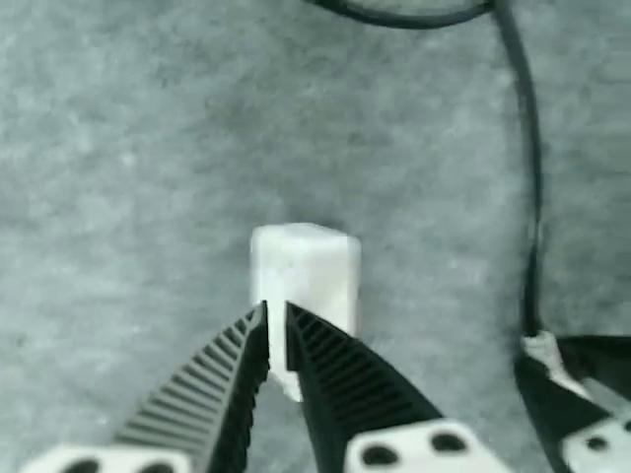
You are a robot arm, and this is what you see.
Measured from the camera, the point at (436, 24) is 148 mm away.
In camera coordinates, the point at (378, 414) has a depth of 82 mm.
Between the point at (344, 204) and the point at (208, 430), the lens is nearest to the point at (208, 430).
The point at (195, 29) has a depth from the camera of 141 mm.
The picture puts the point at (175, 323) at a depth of 155 mm.
